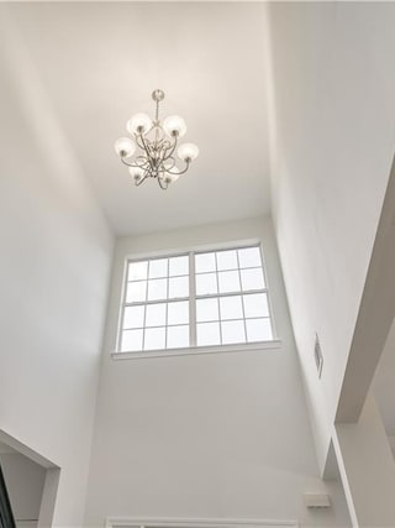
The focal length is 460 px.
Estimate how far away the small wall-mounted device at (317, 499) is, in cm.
387.3
